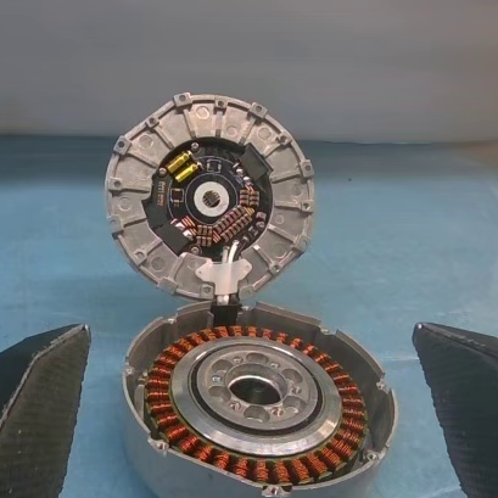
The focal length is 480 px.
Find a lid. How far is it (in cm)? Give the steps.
Pixel: (210, 182)
Opposite edges: (149, 117), (271, 279)
Size in the image = √((271 - 149)² + (279 - 117)²) = 203 px
True size ≈ 8.7 cm
Distance from the camera = focal length × true size / size in the image = 480 × 8.7 / 203 = 20.6 cm
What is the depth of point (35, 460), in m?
0.08
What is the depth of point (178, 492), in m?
0.15
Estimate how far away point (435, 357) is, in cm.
9.8
